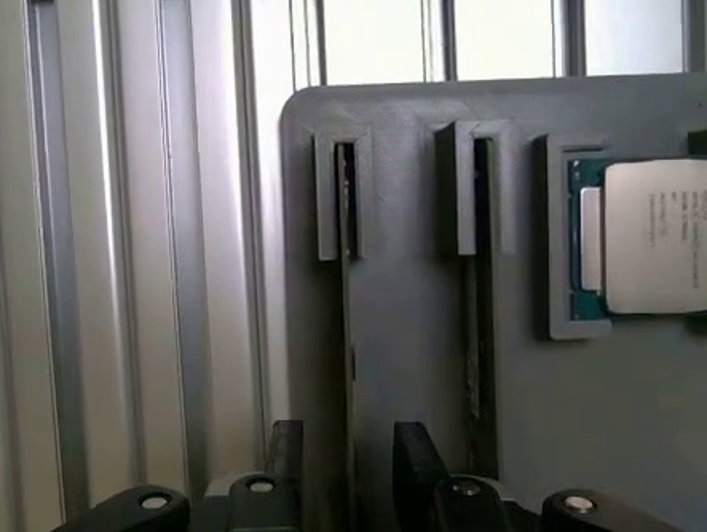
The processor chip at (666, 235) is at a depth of 17.9 centimeters.
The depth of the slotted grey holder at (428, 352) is 18.9 centimeters.
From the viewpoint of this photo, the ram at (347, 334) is 18.0 centimeters away.
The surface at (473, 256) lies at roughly 17.9 centimeters from the camera.
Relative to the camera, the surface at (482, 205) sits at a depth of 16.8 centimeters.
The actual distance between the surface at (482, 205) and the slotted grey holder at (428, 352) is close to 4.8 centimeters.
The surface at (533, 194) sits 18.7 centimeters from the camera.
